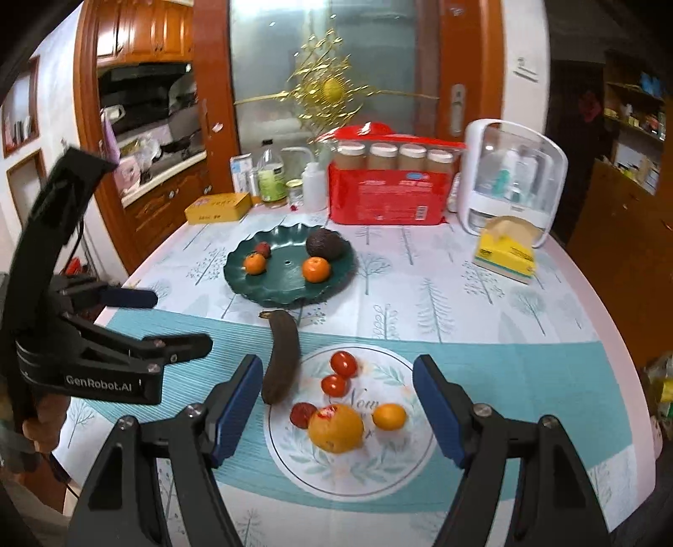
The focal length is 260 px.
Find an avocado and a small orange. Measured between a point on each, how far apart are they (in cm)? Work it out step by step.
Avocado: at (326, 244), depth: about 45.2 cm
Small orange: at (316, 268), depth: about 41.9 cm
Gap in the image plane: about 4.8 cm
Depth gap = 45.2 - 41.9 = 3.3 cm
Total distance = sqrt(gap in the image plane^2 + depth gap^2) = sqrt(4.8^2 + 3.3^2) = 5.8 cm
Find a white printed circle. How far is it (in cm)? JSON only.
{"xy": [389, 458], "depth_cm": 22.8}
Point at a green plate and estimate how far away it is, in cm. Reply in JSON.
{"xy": [284, 285], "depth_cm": 43.4}
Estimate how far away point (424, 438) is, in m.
0.242
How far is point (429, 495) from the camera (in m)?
0.190
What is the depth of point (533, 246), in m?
0.529
